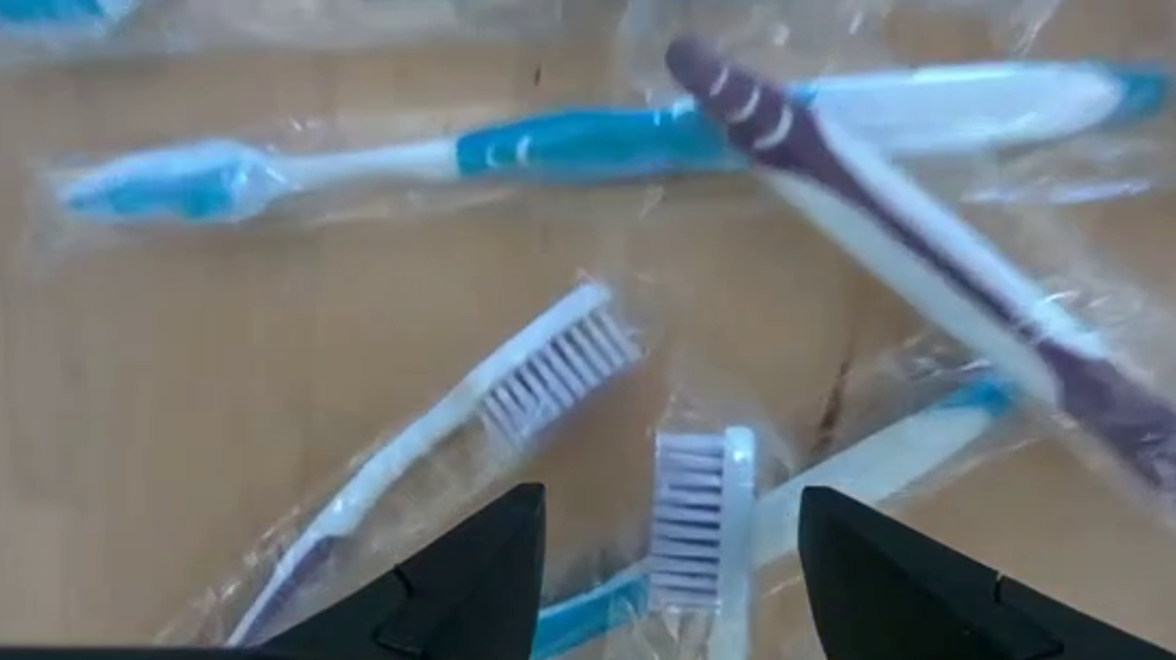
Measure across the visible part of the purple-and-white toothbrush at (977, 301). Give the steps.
True size ≈ 1.4 cm
Edges: (950, 334), (1009, 263)
Apparent size = √((1009 - 950)² + (334 - 263)²) = 92 px
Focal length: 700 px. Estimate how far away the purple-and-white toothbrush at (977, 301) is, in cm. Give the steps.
Distance = focal length · true size / apparent size = 700 · 1.4 / 92 = 10.7 cm
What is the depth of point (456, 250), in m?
0.125
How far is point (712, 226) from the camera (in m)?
0.121
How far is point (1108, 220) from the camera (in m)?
0.119
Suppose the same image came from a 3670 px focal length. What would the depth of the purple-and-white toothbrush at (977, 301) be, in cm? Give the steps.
Distance = focal length · true size / apparent size = 3670 · 1.4 / 92 = 55.8 cm
